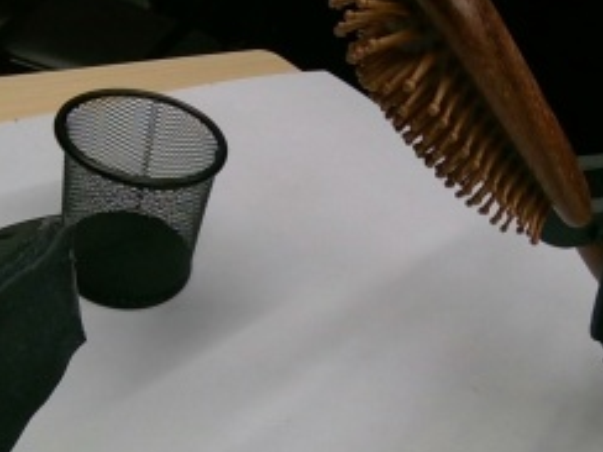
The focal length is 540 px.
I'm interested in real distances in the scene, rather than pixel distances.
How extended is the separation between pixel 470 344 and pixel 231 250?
7.39 inches

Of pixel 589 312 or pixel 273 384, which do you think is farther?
pixel 589 312

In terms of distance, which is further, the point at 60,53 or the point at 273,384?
the point at 60,53

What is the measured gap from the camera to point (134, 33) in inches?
42.69

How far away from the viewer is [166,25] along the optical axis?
1.155 m

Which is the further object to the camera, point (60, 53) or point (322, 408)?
point (60, 53)

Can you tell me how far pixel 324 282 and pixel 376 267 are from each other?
0.177 ft

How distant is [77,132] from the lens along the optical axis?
30.0cm

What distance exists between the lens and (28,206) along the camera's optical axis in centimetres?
35.7

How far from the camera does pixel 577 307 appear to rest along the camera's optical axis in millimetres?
468

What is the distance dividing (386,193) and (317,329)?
0.197 metres

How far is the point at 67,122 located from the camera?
0.282 meters

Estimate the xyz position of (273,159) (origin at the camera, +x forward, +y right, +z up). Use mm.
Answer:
(493, -26, 61)

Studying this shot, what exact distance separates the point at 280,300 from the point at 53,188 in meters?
0.178

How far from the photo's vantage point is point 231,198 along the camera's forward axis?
43.0 centimetres

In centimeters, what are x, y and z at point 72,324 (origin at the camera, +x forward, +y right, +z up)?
(8.9, -3.8, -1.6)

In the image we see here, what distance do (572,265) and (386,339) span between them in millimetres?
260

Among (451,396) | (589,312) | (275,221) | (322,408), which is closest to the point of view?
(322,408)

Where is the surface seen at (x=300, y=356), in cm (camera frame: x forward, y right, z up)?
(33.3, -0.1, -8.2)

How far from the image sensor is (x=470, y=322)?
1.344ft

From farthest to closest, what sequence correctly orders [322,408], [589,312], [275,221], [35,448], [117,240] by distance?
[589,312] > [275,221] > [322,408] > [117,240] > [35,448]

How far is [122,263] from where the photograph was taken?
0.973ft

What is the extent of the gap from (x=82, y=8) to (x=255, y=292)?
973 millimetres
